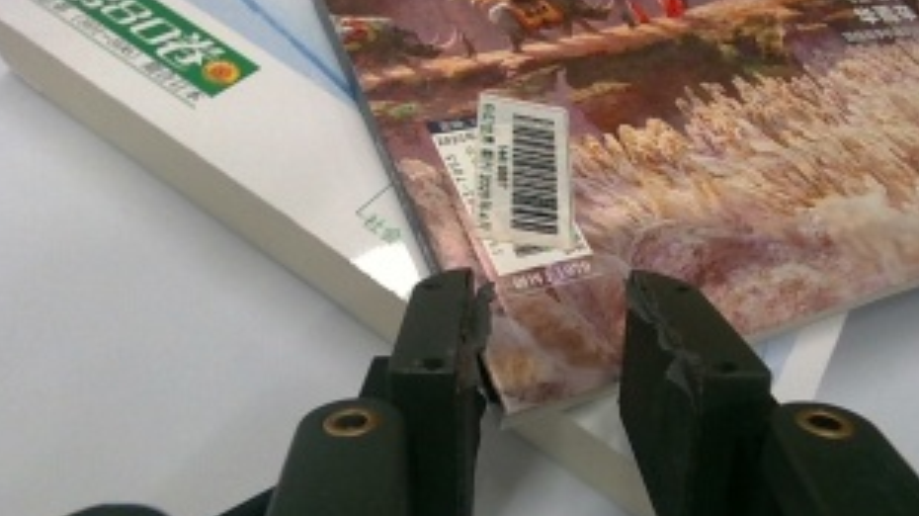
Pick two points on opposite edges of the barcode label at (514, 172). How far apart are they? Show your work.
True size: about 1.9 cm
Edges: (478, 172), (567, 172)
Size in the image = 567 - 478 = 89 px
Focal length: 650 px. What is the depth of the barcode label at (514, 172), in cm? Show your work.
Distance from the camera = focal length * true size / size in the image = 650 * 1.9 / 89 = 13.9 cm
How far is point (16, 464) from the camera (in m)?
0.108
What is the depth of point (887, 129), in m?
0.170
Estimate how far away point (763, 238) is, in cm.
14.1
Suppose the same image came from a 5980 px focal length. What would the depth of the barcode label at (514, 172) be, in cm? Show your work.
Distance from the camera = focal length * true size / size in the image = 5980 * 1.9 / 89 = 127.7 cm
